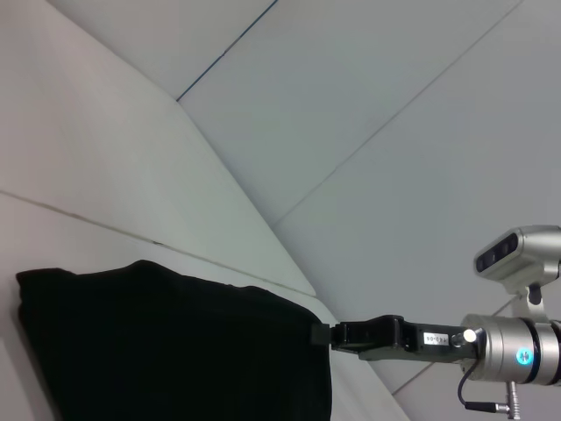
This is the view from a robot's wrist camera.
Camera distance of the point at (244,39) (mm)?

1163

Check: the point at (347,66) nearer than 2000 mm to camera?

Yes.

Depth reading at the point at (303,142) (mm)?

1072

From the camera's point of view, which is nearer: the point at (95,271) or the point at (351,132)?

point at (95,271)

If you stretched a string from the point at (398,72) straight to the point at (351,132), how long would it be (mm)?

142

How far is the point at (290,259) from me, looking through this camera (mm)?

1011

The point at (398,72) — depth (mm)?

1023

Judging from the image, how far is the point at (95,271) from the point at (290,259) (mm)?

619

